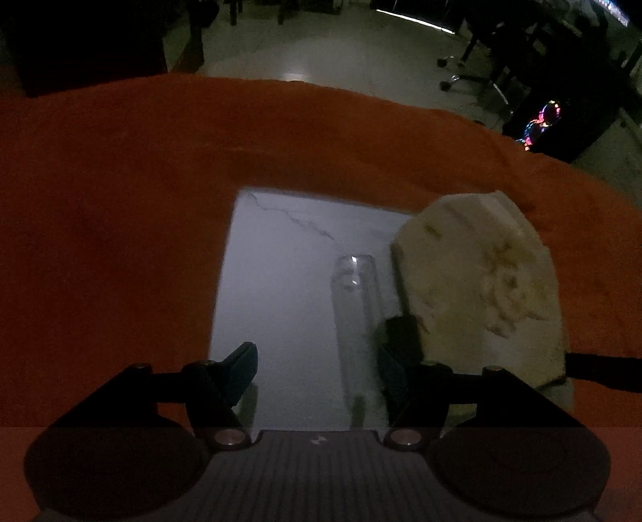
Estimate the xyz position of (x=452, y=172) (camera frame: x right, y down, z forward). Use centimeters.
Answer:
(17.1, -13.1, 33.4)

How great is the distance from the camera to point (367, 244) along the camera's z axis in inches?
9.41

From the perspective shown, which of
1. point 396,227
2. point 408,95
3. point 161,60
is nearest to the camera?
point 396,227

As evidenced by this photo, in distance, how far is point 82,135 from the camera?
0.28m

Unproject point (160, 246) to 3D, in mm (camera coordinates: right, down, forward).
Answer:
(-139, -26, 241)

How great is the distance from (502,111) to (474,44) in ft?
2.10

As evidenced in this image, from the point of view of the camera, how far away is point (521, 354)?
5.45 inches

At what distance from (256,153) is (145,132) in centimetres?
14.9

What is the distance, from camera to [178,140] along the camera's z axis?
29.0 cm

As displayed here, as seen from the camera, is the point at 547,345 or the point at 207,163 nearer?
the point at 547,345

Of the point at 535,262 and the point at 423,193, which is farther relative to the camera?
the point at 423,193

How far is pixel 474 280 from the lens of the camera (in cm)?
17.0

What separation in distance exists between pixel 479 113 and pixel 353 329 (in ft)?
5.12

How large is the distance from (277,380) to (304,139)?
0.26 metres

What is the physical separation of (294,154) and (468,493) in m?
0.32

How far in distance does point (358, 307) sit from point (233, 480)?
0.594 feet

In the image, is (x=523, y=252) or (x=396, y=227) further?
(x=396, y=227)

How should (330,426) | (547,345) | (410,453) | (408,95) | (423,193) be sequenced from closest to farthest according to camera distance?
(410,453)
(547,345)
(330,426)
(423,193)
(408,95)

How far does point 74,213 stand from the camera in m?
0.24

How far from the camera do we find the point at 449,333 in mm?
180

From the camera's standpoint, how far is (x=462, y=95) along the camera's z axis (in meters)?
1.26

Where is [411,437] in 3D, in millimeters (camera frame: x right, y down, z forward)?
(21, 36, 58)

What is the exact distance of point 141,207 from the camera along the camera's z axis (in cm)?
25.2
